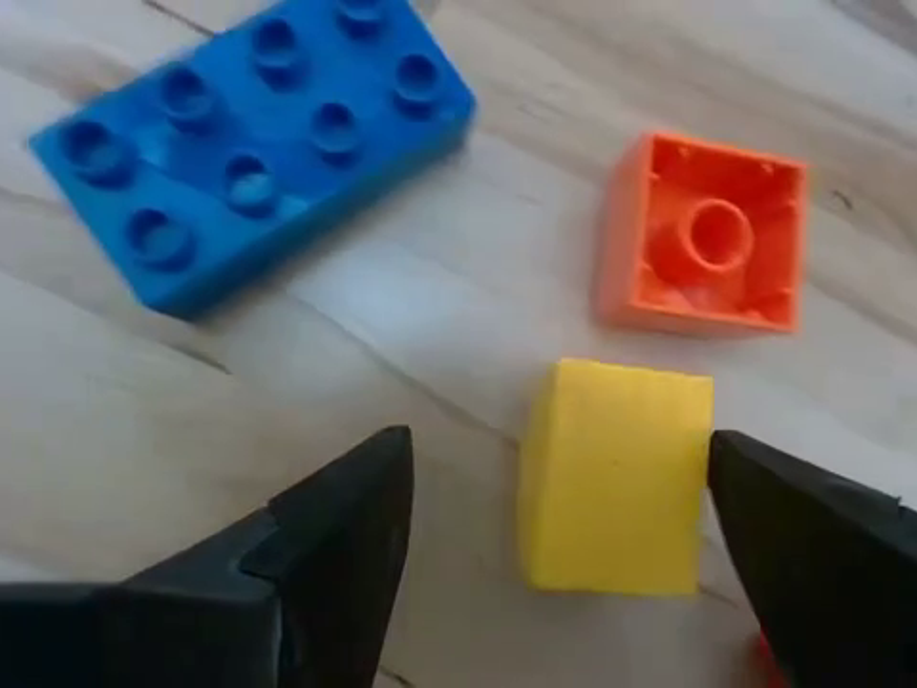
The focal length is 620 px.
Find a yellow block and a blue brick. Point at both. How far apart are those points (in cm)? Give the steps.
Yellow block: pixel (616, 474), depth ≈ 10.6 cm
Blue brick: pixel (253, 142), depth ≈ 10.0 cm
Gap in the image plane ≈ 8.1 cm
Depth gap = 10.6 - 10.0 = 0.6 cm
Straight-line distance = sqrt(gap in the image plane^2 + depth gap^2) = sqrt(8.1^2 + 0.6^2) = 8.1 cm
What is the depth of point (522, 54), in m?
0.131
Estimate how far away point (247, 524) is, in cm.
7.0
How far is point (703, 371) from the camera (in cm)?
13.2
